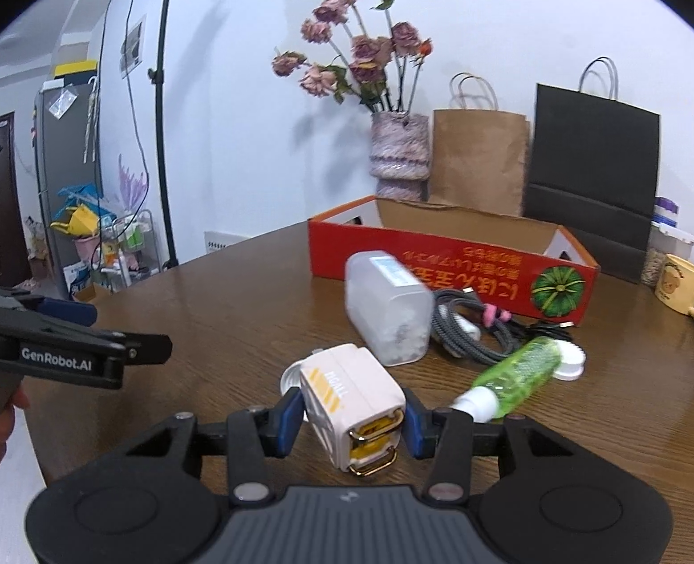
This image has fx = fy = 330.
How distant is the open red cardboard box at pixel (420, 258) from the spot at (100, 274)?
about 87.0 inches
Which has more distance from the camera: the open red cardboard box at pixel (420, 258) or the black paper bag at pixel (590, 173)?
the black paper bag
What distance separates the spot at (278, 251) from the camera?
about 20.5 inches
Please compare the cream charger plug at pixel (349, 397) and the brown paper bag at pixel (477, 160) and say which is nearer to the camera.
the cream charger plug
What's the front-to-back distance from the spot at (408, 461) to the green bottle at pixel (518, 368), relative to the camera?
about 1.2 inches
